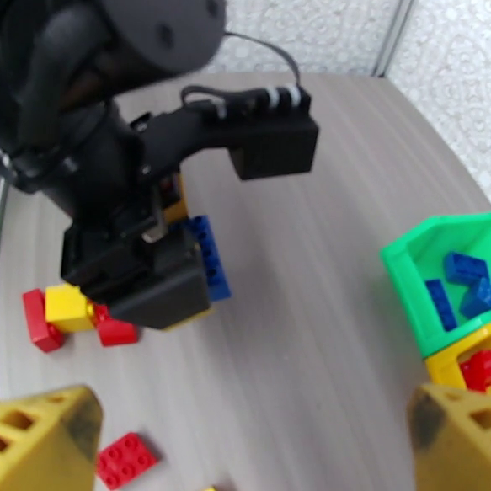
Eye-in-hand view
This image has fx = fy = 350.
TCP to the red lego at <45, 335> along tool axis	4.6 inches.
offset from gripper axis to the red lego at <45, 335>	Left by 6.9 inches, down by 3.7 inches.
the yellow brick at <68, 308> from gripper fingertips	9.0 inches.
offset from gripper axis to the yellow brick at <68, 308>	Left by 6.2 inches, down by 3.2 inches.
